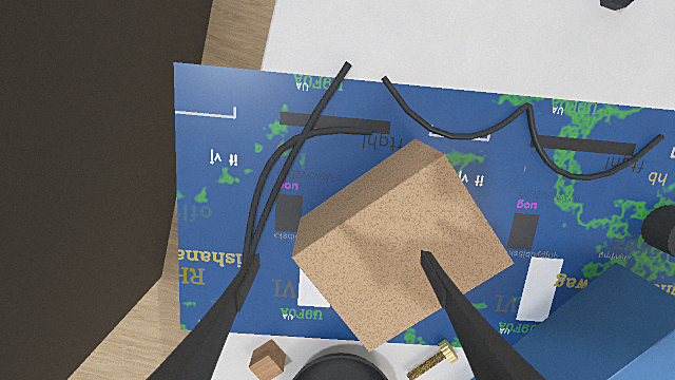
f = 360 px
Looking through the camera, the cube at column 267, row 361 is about 15.2in away.
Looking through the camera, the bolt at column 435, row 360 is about 15.8in away.
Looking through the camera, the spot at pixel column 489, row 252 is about 11.2in away.
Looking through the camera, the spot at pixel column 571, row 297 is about 15.9in away.
